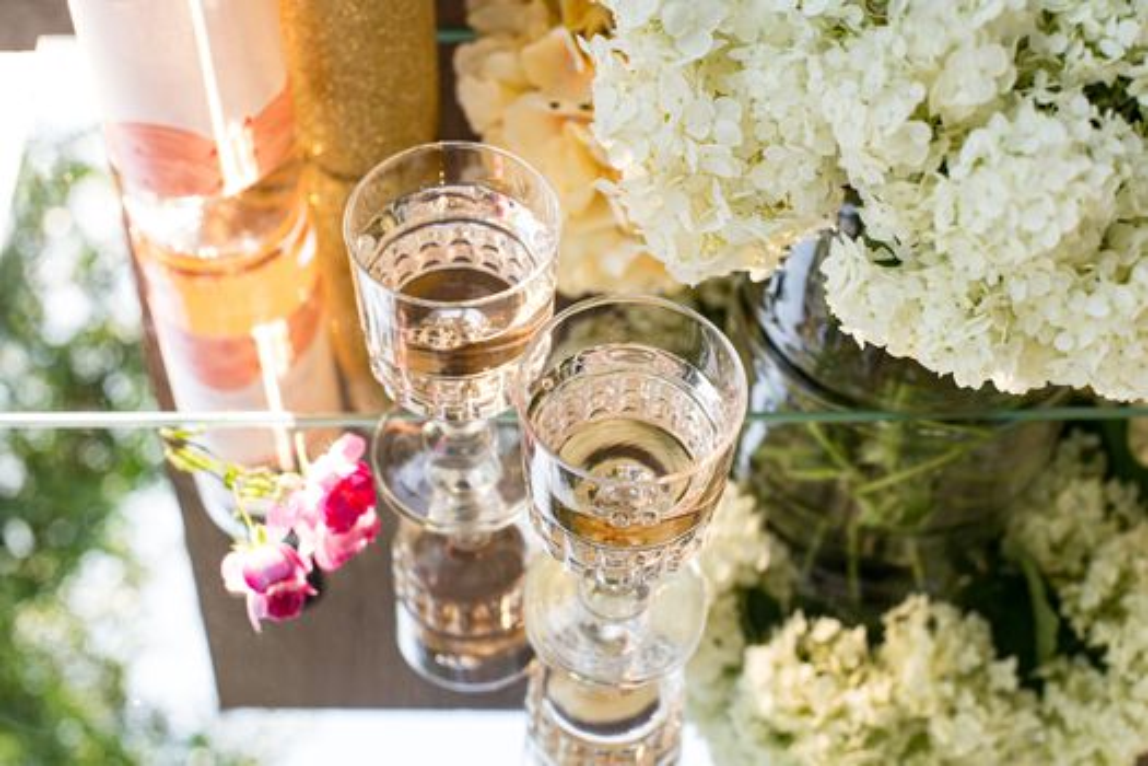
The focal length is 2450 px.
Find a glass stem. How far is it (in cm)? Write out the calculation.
Pixel: (464, 467)
Edge pixels: (455, 423), (473, 519)
Span in the image = sqrt((473 - 455)**2 + (519 - 423)**2) = 98 px
True span ~ 3.7 cm
Depth = focal length * true span / span in the image = 2450 * 3.7 / 98 = 92.5 cm
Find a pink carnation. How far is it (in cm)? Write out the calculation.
Pixel: (333, 506)
Edge pixels: (315, 561), (355, 436)
Span in the image = sqrt((355 - 315)**2 + (561 - 436)**2) = 131 px
True span ~ 4.7 cm
Depth = focal length * true span / span in the image = 2450 * 4.7 / 131 = 87.9 cm
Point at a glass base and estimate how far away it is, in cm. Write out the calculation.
Pixel: (613, 635)
Edge pixels: (528, 618), (700, 633)
Span in the image = sqrt((700 - 528)**2 + (633 - 618)**2) = 173 px
True span ~ 6.4 cm
Depth = focal length * true span / span in the image = 2450 * 6.4 / 173 = 90.6 cm
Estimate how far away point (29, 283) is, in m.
0.982
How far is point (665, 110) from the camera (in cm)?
75.1
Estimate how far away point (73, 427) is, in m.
0.952
